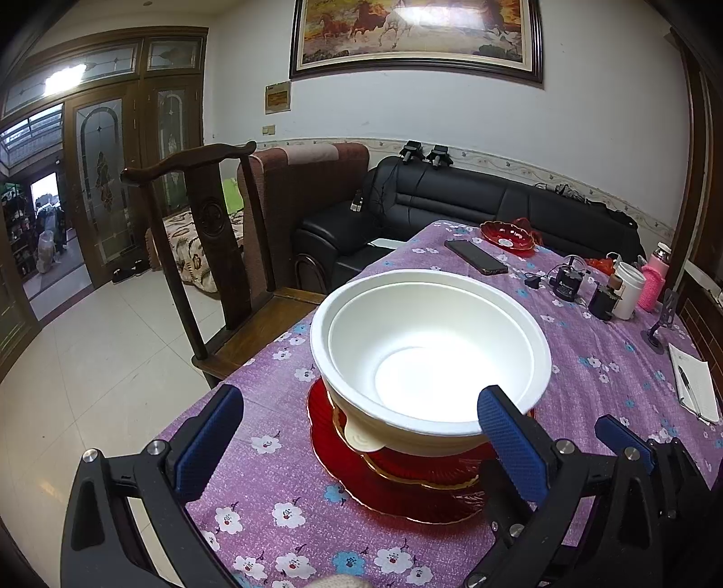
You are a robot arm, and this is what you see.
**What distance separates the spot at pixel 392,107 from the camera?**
155.5 centimeters

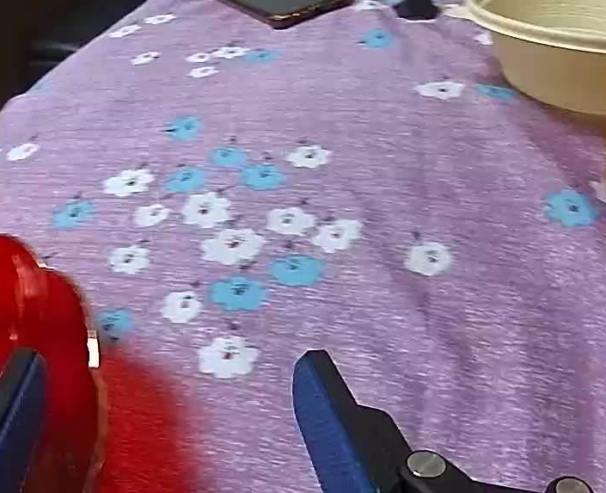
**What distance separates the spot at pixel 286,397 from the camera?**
17.1 centimeters

